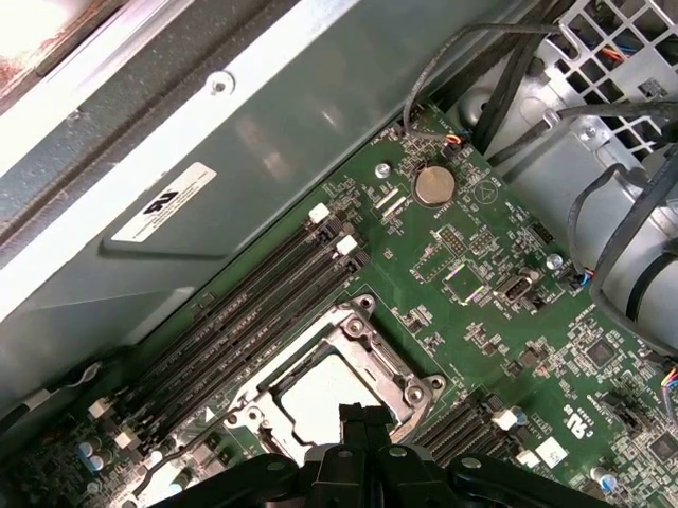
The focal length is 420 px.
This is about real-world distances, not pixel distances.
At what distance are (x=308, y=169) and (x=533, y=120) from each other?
0.13 meters

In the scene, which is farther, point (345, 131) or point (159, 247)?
point (345, 131)

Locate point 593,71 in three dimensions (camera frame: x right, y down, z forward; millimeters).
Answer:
(125, -92, 203)

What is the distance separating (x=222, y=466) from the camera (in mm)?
214

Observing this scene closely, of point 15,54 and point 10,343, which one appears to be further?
point 15,54

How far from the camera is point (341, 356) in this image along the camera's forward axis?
21.4 cm

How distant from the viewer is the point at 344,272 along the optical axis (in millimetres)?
216

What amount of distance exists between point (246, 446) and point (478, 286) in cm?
14.9

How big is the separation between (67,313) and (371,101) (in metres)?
0.14

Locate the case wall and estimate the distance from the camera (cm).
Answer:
(265, 138), 12.5 cm

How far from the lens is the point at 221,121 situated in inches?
2.89

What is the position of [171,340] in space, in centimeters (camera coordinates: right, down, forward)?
(-9.0, 4.3, 22.3)

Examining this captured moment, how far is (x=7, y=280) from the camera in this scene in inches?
2.92

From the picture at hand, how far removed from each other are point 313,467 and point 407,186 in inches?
5.92

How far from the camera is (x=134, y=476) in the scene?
223 mm

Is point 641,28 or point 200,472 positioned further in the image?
point 200,472

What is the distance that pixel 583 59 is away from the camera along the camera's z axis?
20.3 centimetres

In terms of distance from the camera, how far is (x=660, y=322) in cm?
22.7
